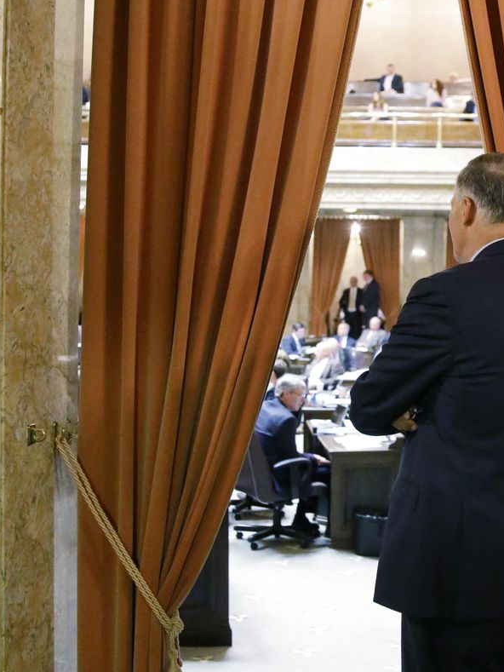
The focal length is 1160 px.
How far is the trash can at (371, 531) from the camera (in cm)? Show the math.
Edges: (369, 511), (369, 558)
True size ≈ 29.1 cm
Apparent size = 558 - 511 = 47 px
Distance from the camera = focal length × true size / apparent size = 1160 × 29.1 / 47 = 718.2 cm
